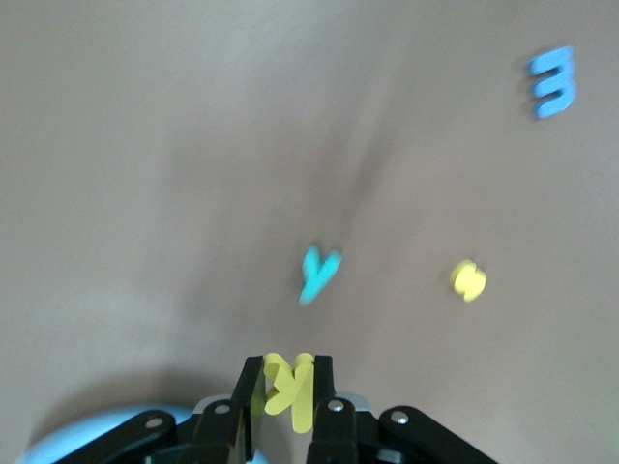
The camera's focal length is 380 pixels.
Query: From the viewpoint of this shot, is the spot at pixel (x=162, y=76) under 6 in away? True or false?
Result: false
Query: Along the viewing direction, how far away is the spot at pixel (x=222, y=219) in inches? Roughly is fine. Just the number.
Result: 9
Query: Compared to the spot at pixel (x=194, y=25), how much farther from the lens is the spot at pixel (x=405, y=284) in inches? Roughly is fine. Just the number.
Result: 3
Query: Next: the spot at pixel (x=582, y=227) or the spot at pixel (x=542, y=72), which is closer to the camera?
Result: spot at pixel (x=542, y=72)
